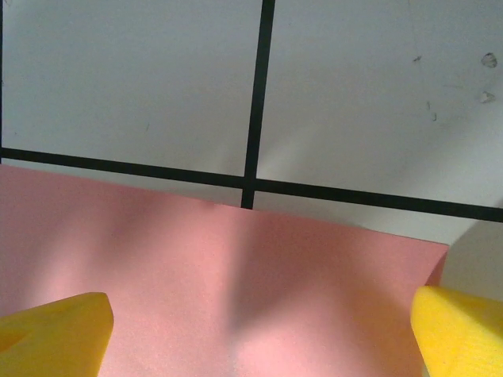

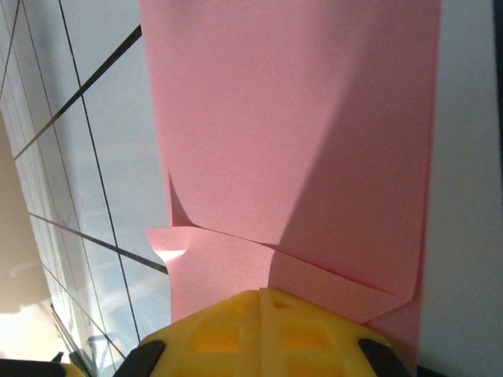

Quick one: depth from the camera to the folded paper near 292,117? 2.8 inches
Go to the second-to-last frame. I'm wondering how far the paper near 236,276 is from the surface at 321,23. 3.2 inches
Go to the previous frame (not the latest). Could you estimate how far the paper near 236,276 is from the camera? 4.1 inches
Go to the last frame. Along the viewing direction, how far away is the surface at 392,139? 2.2 inches
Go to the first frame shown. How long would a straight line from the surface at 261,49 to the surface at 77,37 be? 2.6 inches
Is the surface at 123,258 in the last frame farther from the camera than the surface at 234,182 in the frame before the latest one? Yes
